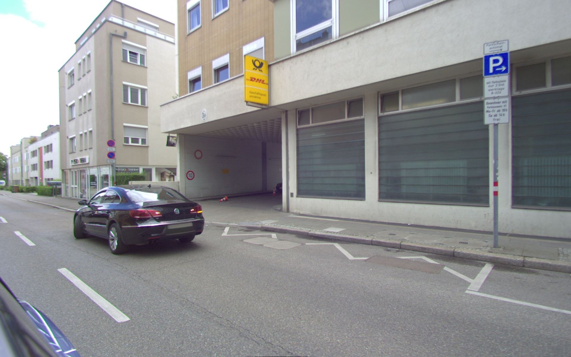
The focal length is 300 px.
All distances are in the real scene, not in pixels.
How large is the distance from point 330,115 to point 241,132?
25.6 feet

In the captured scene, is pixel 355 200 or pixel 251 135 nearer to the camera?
pixel 355 200

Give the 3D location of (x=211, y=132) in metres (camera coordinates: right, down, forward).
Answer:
(-4.09, -2.56, 17.47)

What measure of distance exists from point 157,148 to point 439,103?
63.0 feet

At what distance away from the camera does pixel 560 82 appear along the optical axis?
21.9 feet

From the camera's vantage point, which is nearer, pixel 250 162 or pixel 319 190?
pixel 319 190

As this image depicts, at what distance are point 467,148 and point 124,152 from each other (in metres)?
19.9

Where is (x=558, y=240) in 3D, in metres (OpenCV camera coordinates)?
(5.95, 1.32, 6.37)

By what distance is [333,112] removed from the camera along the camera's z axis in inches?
414

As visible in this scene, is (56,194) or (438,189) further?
(56,194)

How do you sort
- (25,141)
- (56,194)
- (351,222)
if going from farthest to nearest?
(25,141)
(56,194)
(351,222)

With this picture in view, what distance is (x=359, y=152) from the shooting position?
996cm

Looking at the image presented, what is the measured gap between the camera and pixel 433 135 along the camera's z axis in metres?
8.36

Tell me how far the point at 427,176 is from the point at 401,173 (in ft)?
2.42

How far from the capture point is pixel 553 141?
22.1 feet

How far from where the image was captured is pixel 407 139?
881 centimetres

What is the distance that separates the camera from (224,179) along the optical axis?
66.5 feet

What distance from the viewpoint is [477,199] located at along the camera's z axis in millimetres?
7690

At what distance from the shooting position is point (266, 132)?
17.4m

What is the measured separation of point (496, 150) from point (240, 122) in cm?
1021

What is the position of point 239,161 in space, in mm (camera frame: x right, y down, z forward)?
(-2982, -1088, 21316)

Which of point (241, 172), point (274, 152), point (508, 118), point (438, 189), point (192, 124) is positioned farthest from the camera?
point (274, 152)

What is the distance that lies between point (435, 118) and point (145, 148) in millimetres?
19084
